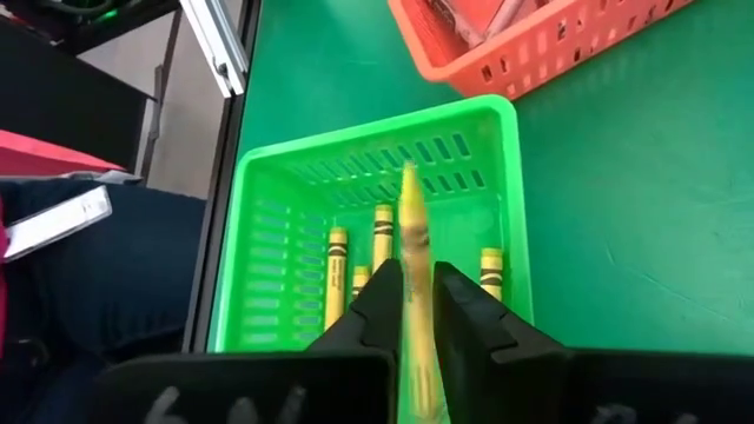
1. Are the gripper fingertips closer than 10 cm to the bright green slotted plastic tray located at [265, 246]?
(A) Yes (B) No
(A) Yes
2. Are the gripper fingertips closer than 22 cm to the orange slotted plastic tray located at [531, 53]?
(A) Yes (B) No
(A) Yes
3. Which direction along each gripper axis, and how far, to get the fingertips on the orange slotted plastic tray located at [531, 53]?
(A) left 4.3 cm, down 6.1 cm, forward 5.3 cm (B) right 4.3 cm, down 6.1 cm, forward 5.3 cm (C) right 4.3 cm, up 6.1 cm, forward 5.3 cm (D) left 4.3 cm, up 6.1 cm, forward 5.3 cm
(C) right 4.3 cm, up 6.1 cm, forward 5.3 cm
